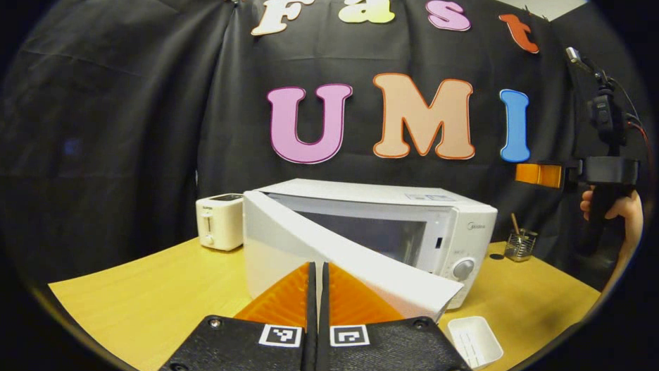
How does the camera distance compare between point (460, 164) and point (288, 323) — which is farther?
point (460, 164)

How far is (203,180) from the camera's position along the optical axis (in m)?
0.79

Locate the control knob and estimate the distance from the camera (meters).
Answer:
(463, 269), 0.281 meters

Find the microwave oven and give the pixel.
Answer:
(405, 231)

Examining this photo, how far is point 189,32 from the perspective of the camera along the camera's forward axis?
580mm

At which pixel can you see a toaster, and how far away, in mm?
(221, 222), 567 mm

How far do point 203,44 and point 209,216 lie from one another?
0.82 m

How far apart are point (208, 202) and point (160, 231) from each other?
0.982 ft

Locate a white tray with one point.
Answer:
[475,341]

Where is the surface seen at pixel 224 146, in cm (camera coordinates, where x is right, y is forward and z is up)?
(-40.7, 79.6, 16.7)

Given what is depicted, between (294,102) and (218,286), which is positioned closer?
(218,286)

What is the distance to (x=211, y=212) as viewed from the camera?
55.7 cm

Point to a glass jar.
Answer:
(521,243)

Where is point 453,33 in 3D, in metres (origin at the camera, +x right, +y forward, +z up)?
(0.484, 0.565, 0.631)

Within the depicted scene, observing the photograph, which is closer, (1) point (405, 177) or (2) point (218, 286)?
(2) point (218, 286)

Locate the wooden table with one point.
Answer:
[153, 303]

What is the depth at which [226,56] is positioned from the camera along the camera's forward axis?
2.542 ft

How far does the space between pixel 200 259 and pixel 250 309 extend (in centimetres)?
53.9

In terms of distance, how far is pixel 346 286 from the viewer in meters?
0.12

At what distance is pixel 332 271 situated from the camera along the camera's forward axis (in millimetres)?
133

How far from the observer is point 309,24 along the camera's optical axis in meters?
0.69

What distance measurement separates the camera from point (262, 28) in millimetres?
739

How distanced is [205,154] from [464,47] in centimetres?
111.2
